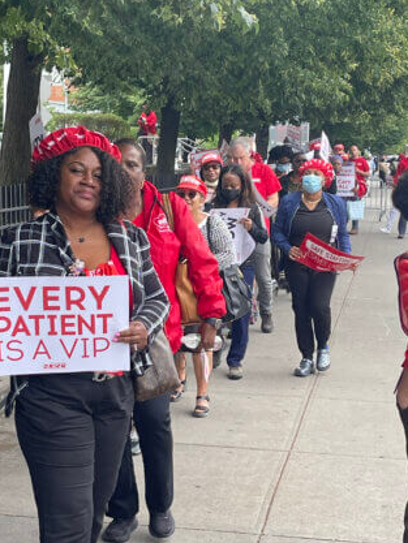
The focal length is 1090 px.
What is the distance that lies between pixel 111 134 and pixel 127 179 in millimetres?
27583

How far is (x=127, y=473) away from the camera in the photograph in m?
4.94

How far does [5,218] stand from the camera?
8.35m

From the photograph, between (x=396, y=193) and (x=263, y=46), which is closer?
(x=396, y=193)

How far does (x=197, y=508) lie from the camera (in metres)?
5.54

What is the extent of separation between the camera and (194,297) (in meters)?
6.16

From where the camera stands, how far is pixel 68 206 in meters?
3.75

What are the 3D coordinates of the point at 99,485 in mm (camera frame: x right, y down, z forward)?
(-359, 737, 3744)

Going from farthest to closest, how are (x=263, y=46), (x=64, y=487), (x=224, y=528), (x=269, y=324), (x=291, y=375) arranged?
(x=263, y=46), (x=269, y=324), (x=291, y=375), (x=224, y=528), (x=64, y=487)

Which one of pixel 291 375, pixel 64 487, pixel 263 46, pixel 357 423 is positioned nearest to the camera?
pixel 64 487

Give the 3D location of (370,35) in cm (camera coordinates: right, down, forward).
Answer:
(275, -389, 1801)

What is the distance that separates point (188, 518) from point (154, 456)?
588 millimetres

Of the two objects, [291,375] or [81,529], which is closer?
[81,529]

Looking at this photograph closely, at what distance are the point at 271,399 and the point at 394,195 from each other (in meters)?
4.47

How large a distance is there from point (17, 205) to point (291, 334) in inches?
150

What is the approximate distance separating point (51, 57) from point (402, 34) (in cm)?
826

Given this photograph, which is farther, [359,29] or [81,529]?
[359,29]

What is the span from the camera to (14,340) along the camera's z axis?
3641 millimetres

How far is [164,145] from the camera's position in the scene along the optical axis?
21139 mm

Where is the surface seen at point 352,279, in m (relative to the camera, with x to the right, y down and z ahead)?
(2.24, 0.12, 16.40)

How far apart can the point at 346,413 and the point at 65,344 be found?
4474 mm

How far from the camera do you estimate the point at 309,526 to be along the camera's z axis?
5.26 meters

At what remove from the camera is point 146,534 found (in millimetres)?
5120
